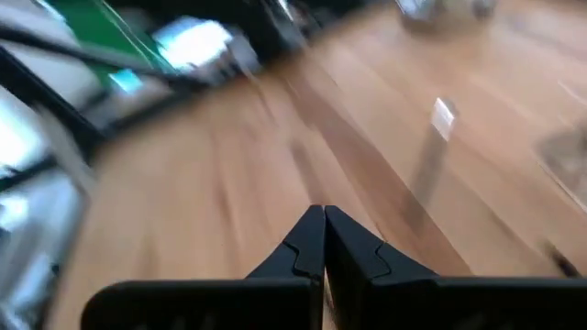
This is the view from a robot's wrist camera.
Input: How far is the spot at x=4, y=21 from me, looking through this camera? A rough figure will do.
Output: around 16 inches
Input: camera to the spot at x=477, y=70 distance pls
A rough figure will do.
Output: around 14 inches
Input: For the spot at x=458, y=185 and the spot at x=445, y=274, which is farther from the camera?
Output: the spot at x=458, y=185
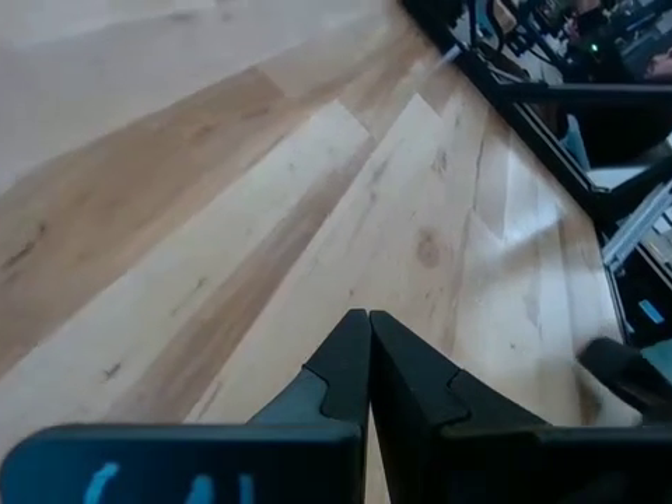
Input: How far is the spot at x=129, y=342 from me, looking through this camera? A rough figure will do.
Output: around 5 inches
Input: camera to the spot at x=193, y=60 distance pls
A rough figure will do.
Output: around 9 inches
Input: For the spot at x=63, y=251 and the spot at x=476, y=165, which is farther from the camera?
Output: the spot at x=476, y=165
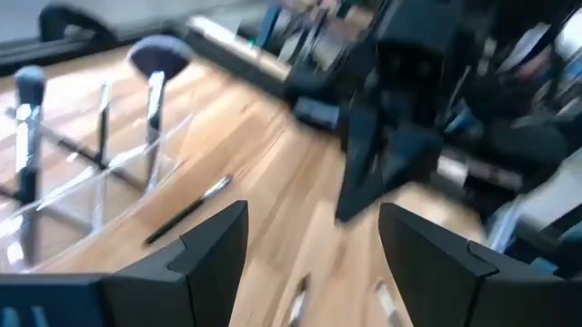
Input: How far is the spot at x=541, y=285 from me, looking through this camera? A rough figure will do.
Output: around 2 inches
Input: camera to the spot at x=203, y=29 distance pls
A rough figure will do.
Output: around 25 inches
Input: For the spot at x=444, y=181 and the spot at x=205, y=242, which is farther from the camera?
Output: the spot at x=444, y=181
